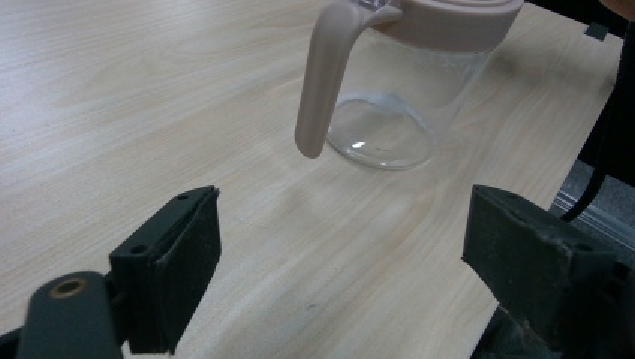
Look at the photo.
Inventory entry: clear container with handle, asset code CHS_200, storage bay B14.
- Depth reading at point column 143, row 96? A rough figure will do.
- 21 cm
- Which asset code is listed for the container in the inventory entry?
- The listed asset code is CHS_200.
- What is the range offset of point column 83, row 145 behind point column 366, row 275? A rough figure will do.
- 3 cm
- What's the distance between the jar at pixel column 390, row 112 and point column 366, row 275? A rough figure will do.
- 8 cm
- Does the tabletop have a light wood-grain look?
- Yes, the tabletop has a light wood-grain look.
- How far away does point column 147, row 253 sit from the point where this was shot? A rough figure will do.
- 6 cm
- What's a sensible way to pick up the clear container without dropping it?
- Hold it firmly by its handle and keep it upright, as the clear body may be breakable.
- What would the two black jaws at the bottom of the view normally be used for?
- They are normally used for gripping and holding objects.
